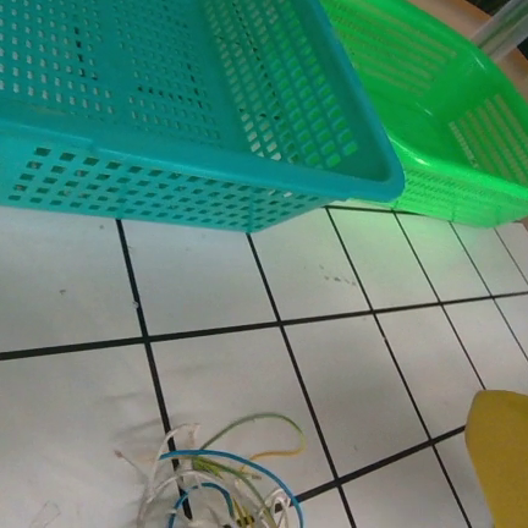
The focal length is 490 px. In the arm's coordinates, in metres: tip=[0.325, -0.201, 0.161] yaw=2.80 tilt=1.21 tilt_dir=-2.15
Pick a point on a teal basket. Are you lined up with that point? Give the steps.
Teal basket: pixel (150, 81)
Going straight down, the gripper lands at: (28, 519)
Gap right in the image ≈ 0.017 m
Gap up in the image ≈ 0.301 m
Image right, in the arm's axes = (cos(yaw), sin(yaw)) = (cos(2.80), sin(2.80)) = (-0.942, 0.335)
Image up, in the arm's axes = (-sin(yaw), cos(yaw)) = (-0.335, -0.942)
Move = gap right × image right + gap up × image up = 0.017 × (-0.942, 0.335) + 0.301 × (-0.335, -0.942) = (-0.117, -0.278) m
New position = tip + move = (0.325, -0.201) + (-0.117, -0.278) = (0.208, -0.479) m
Distance to move = √((-0.117)² + (-0.278)²) = 0.302 m
Lined up (within 0.02 m)? 0.302 ≥ 0.02, so no
